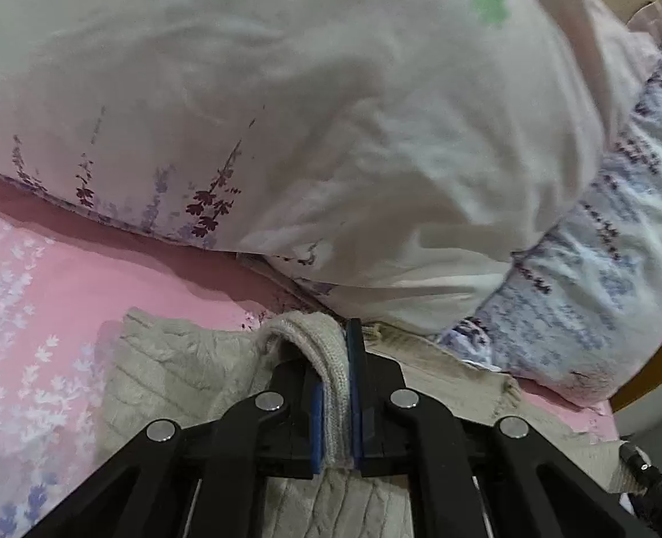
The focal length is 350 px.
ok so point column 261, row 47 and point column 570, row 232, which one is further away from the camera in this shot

point column 570, row 232

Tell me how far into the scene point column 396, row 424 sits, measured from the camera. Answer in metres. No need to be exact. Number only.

0.08

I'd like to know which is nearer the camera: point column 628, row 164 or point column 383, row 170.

point column 383, row 170

